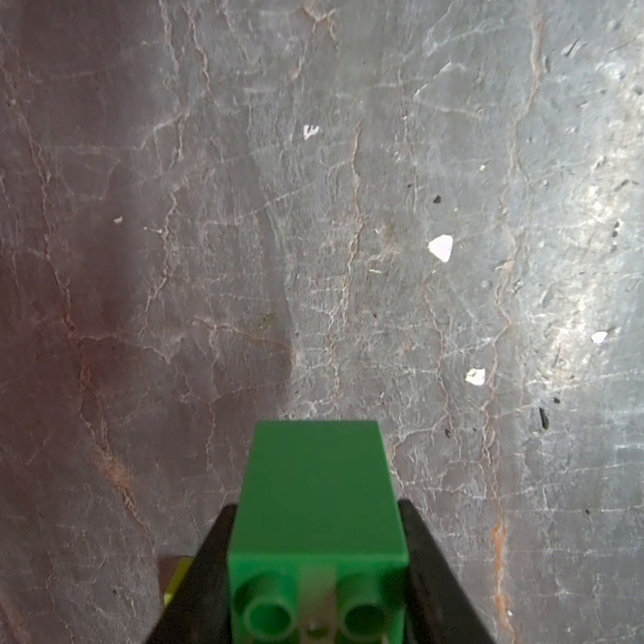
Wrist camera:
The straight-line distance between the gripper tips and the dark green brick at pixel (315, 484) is 16mm.
